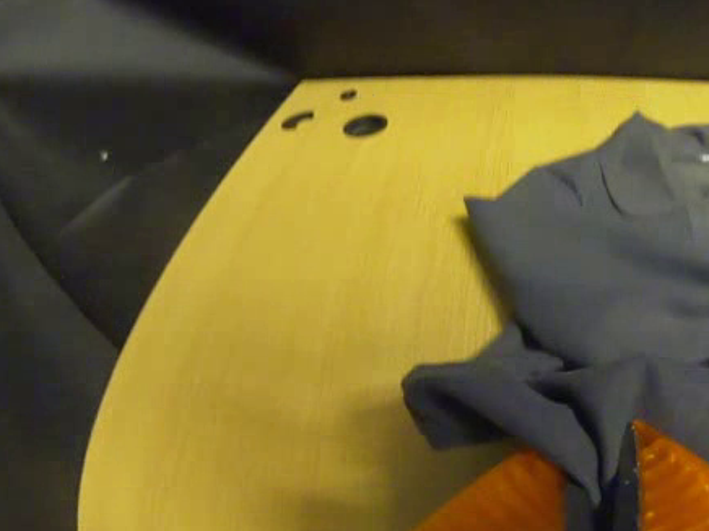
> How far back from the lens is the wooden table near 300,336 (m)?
0.401 m.
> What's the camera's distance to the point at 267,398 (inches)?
14.4 in.
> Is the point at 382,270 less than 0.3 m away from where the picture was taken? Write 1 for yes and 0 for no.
0
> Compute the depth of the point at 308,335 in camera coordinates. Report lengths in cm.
40.1 cm.
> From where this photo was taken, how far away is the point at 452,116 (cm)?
60.1 cm.
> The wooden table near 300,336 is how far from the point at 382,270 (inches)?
3.8 in.
